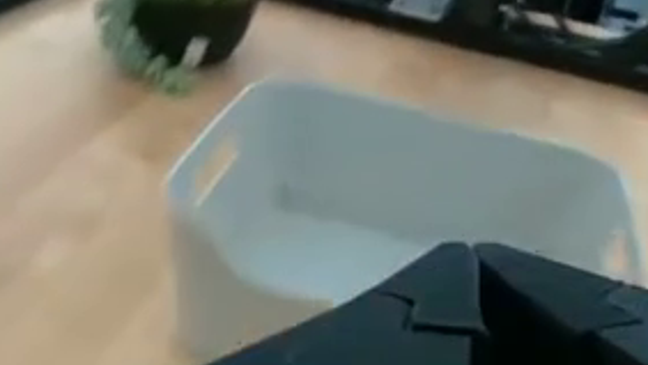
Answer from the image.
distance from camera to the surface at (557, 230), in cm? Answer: Somewhere near 39.0 cm.
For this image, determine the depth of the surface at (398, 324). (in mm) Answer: About 67 mm from the camera.
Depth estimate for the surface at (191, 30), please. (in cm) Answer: The camera is 54.5 cm from the surface at (191, 30).
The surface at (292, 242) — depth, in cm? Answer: Depth: 40.6 cm.
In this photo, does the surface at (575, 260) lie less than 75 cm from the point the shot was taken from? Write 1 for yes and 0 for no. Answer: 1
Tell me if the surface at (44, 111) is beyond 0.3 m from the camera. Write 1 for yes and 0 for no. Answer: 1
